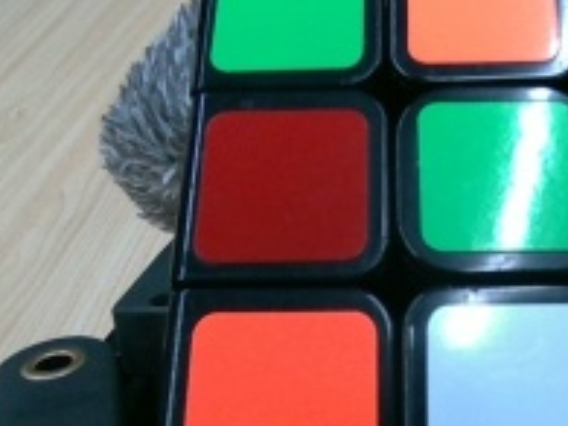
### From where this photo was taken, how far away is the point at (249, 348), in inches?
About 2.7 in.

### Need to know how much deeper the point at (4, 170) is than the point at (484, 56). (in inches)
About 10.9 in.

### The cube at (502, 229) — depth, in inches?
About 2.7 in.

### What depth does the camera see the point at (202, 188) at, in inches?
About 3.1 in.

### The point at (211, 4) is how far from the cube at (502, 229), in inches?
About 1.9 in.

